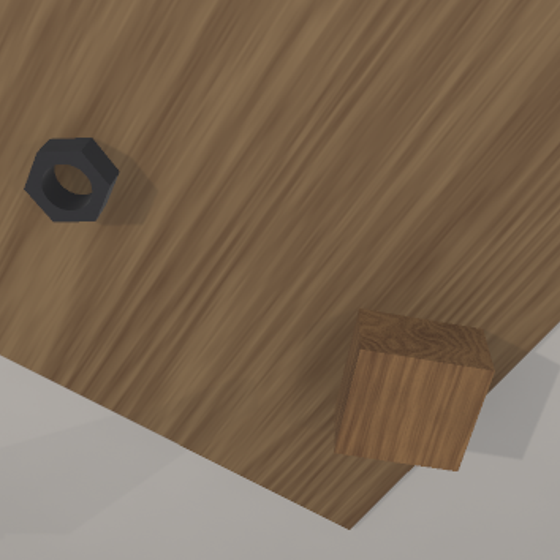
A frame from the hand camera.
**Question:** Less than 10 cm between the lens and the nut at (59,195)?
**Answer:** nope

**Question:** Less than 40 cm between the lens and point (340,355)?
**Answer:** yep

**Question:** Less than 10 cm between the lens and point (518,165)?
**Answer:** nope

